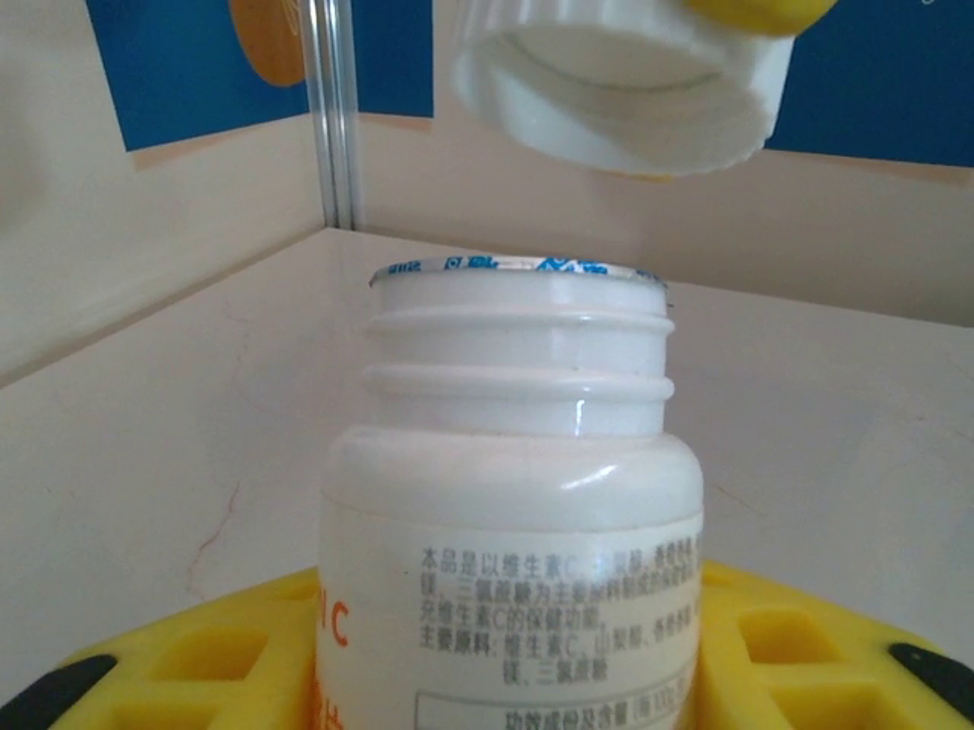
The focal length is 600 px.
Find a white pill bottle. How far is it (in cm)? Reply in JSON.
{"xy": [510, 517], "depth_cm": 5.1}
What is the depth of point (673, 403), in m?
0.410
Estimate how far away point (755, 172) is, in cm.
58.2
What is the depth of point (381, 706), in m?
0.054
